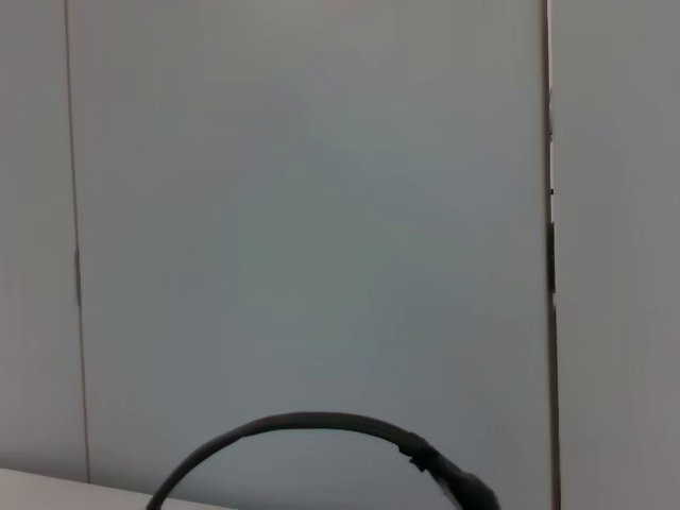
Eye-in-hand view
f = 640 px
Q1. Which of these is closer to the viewer: point (655, 31) or point (222, 379)?
A1. point (655, 31)

Q2. From where the camera sits, does point (328, 308) lie nearer than point (61, 277)? Write 1 for yes and 0 for no.
A2. 1

Q3. Where along the depth axis is point (118, 294), counting from the camera (inches)? Round it. Just the number.
A3. 22

Q4. Depth estimate for point (421, 220), please. Give it in inches. Round it. Just the number.
A4. 18

Q5. Depth estimate for point (10, 204), please. Give it in inches. Round it. Just the number.
A5. 23

